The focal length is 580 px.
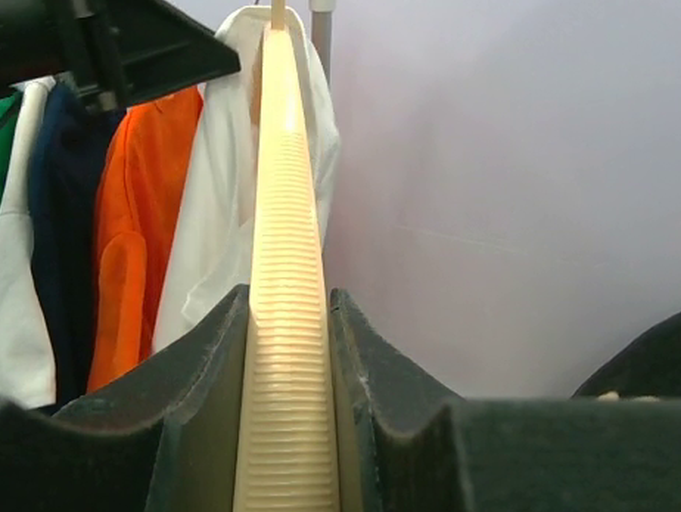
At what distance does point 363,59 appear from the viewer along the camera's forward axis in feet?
2.35

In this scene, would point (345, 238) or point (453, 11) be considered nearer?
point (453, 11)

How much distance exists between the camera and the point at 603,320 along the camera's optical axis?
730 millimetres

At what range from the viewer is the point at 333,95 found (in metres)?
0.75

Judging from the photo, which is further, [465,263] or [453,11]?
[465,263]

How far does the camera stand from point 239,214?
1.183 ft

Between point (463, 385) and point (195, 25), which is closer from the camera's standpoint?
point (195, 25)

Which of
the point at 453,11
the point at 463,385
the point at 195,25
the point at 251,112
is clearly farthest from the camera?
the point at 463,385

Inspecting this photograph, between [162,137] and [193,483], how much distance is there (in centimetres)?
46.4

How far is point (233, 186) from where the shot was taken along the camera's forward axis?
35.9 centimetres

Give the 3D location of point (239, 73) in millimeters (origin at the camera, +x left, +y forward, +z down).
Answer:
(63, 349, -114)

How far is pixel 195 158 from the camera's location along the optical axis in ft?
1.18

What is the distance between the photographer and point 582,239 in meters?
0.70

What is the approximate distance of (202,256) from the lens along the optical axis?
14.13 inches

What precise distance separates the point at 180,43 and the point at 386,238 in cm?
51.5

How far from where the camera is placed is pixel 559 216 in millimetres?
701

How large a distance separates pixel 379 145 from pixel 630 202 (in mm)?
306

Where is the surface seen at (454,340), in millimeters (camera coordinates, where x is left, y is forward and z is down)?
(-159, 819, 117)

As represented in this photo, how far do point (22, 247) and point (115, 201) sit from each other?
0.07 meters

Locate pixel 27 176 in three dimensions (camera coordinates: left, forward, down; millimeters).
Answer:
(222, 394, -56)

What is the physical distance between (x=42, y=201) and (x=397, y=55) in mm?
466

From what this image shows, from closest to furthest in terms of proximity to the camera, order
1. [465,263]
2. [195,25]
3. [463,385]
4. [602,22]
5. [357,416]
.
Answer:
1. [357,416]
2. [195,25]
3. [602,22]
4. [465,263]
5. [463,385]

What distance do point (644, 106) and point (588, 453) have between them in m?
0.69
